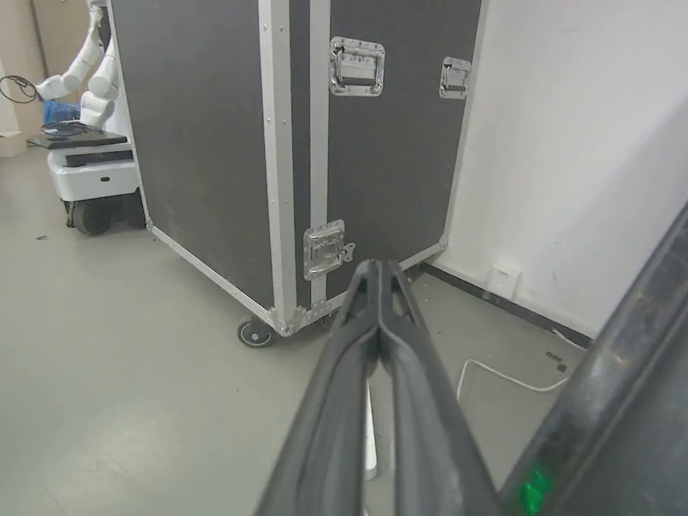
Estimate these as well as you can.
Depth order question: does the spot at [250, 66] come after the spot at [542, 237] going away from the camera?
no

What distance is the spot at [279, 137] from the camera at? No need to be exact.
65 centimetres.

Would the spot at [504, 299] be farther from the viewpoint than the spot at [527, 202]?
yes

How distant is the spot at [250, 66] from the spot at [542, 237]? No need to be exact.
About 91 centimetres, straight-line.

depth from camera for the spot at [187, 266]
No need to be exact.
About 149 centimetres from the camera.

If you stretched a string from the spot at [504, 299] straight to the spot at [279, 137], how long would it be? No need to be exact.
The distance is about 94 centimetres.

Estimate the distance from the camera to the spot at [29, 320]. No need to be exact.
115 centimetres or so.

